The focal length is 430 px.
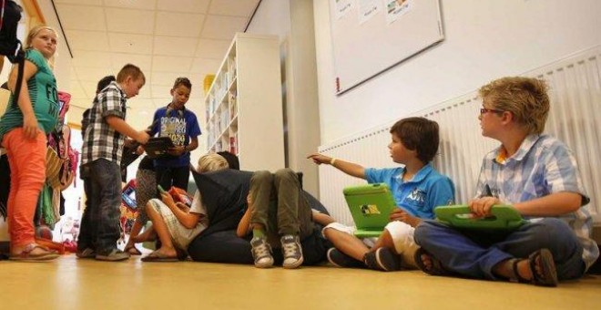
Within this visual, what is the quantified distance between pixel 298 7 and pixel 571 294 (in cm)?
298

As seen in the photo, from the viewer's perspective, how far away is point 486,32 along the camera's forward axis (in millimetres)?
1866

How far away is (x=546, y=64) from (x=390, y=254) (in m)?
0.88

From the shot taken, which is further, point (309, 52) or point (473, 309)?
point (309, 52)

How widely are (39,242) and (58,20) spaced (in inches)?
126

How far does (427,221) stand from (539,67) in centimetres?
73

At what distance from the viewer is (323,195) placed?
2951 mm

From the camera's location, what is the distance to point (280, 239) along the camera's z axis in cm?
189

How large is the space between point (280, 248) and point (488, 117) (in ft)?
3.27

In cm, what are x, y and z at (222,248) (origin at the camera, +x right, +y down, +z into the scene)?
(-37, 45, 206)

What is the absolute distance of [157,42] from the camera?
5152mm

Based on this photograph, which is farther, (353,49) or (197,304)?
(353,49)

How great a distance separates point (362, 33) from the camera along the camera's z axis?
2734 millimetres

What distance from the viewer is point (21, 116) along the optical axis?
2039 mm

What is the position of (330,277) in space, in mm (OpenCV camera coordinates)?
(92, 382, 1338)

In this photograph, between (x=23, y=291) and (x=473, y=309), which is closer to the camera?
(x=473, y=309)

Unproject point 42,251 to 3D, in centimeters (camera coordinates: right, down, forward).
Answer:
(-116, 43, 192)

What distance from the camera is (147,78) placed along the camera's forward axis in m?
6.27

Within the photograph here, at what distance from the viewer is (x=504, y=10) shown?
5.87 ft

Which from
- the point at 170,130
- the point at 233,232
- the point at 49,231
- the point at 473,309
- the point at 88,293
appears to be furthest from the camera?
the point at 170,130

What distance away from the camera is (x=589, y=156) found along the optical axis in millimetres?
1400

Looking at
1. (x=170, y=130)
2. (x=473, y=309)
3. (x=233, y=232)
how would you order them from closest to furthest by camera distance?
(x=473, y=309) < (x=233, y=232) < (x=170, y=130)

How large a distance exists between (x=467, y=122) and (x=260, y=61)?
2325 millimetres
